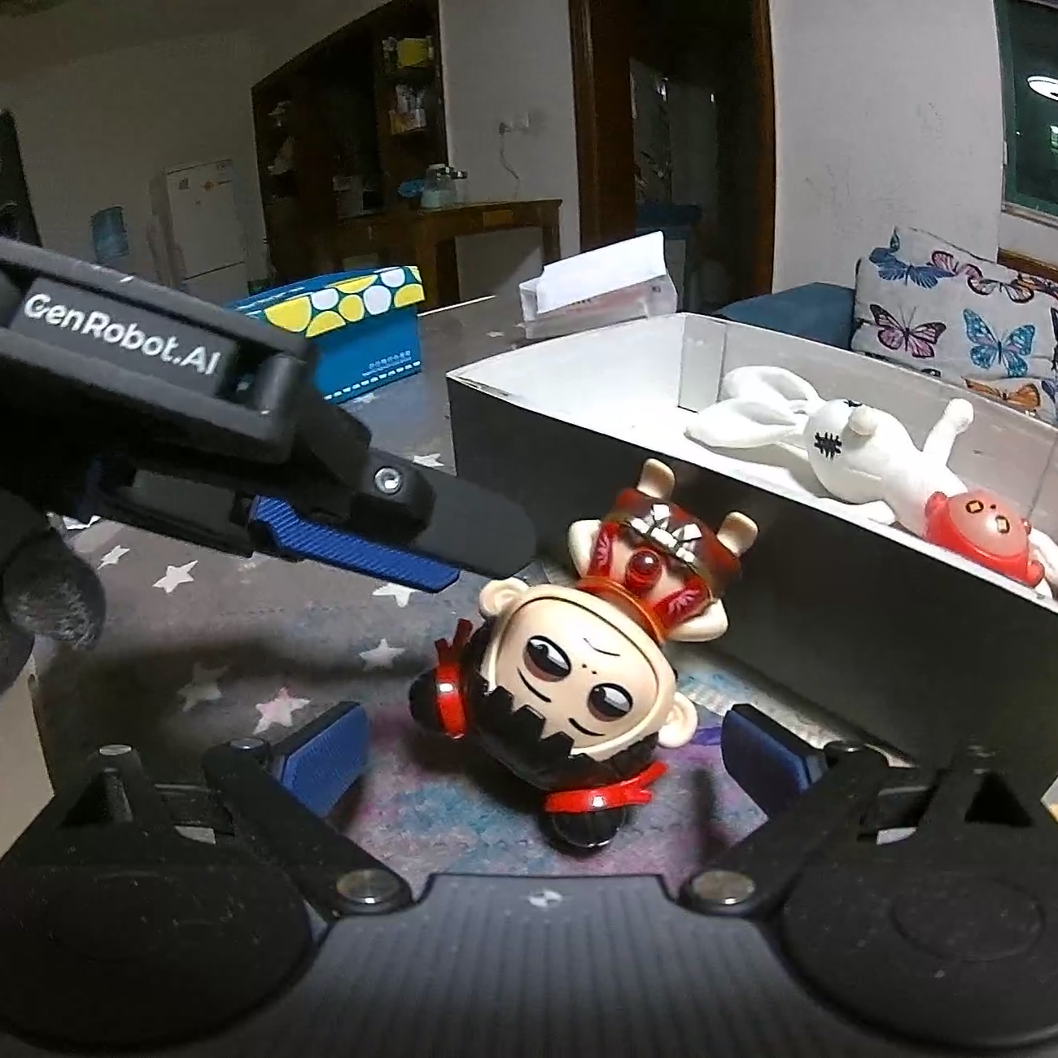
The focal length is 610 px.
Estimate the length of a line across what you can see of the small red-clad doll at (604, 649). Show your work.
Actual span ≈ 7.8 cm
Opposite edges: (507, 766), (707, 526)
Apparent span = √((707 − 507)² + (766 − 526)²) = 312 px
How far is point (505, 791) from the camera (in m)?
0.162
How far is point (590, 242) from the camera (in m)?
2.214
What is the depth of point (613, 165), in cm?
208.2
